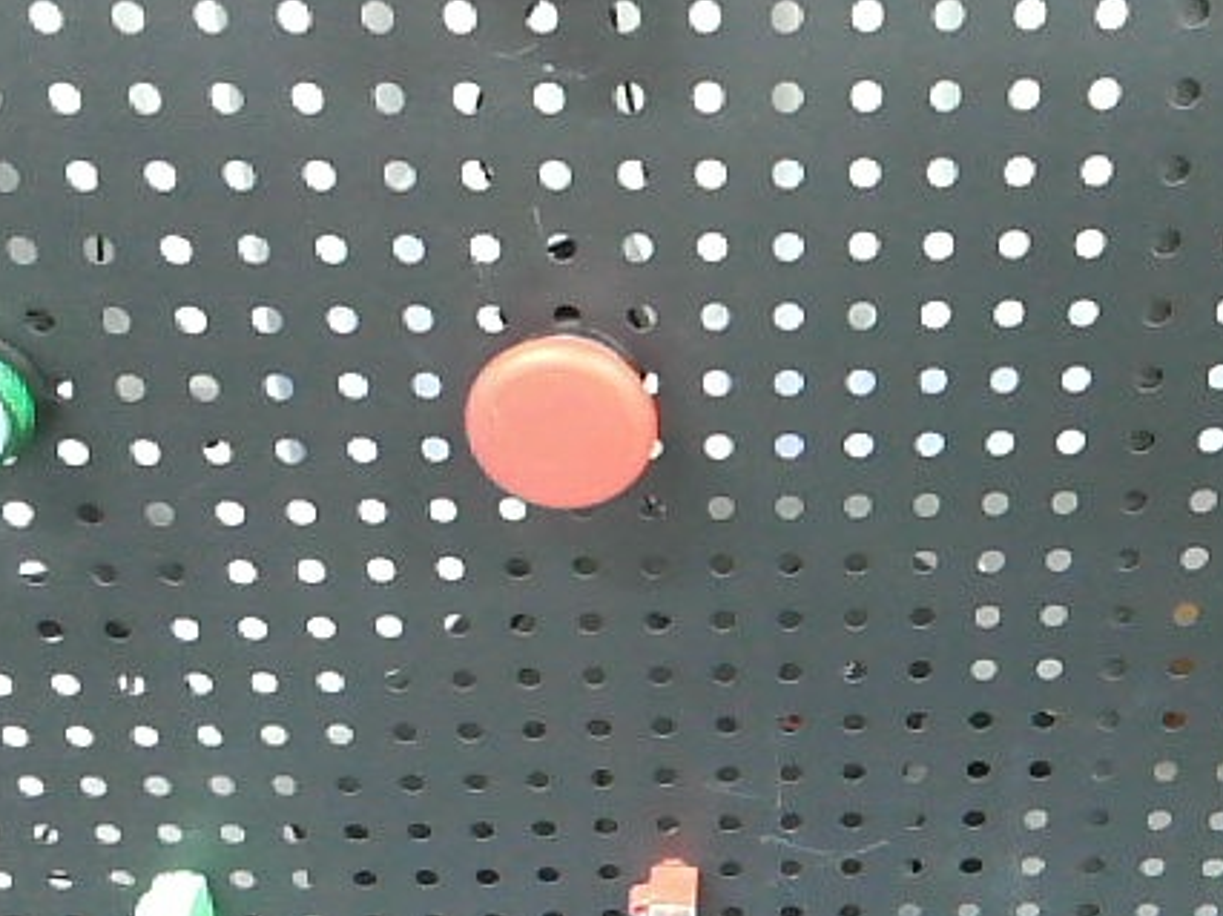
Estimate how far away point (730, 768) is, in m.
0.357
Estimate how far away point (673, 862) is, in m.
0.369
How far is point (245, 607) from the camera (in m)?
0.333
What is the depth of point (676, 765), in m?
0.356
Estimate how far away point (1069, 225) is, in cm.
29.3
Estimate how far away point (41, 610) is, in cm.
33.3
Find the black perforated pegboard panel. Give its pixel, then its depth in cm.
(1075, 231), 29.4 cm
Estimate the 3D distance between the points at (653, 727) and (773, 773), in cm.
3.4
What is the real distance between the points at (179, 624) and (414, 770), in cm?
6.7
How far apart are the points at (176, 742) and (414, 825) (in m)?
0.062
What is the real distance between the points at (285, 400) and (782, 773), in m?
0.151
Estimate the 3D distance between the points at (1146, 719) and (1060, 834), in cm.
4.1
